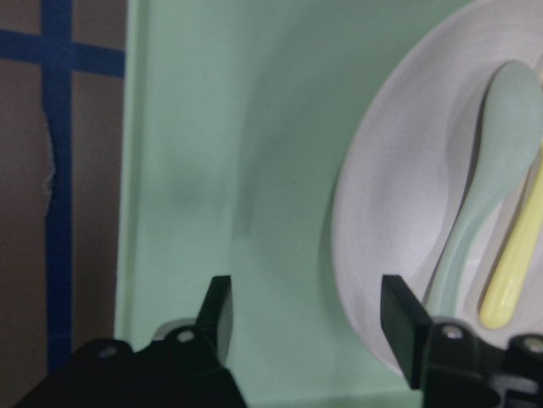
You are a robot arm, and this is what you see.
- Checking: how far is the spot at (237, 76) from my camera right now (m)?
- 0.169 meters.
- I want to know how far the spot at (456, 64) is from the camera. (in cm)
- 18.8 centimeters.
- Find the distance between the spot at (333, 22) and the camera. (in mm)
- 174 millimeters.
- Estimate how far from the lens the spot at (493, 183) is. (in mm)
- 206 millimeters.
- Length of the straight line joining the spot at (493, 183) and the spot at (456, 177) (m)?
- 0.019 meters.
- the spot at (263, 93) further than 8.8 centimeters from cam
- Yes.
